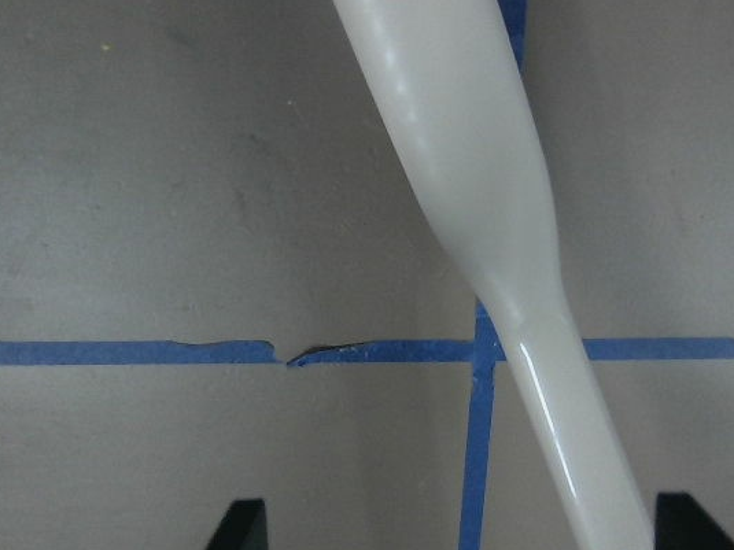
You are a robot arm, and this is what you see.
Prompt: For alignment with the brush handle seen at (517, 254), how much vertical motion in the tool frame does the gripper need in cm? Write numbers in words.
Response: Six centimetres up

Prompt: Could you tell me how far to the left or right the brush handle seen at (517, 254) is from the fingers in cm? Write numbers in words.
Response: Two centimetres to the right

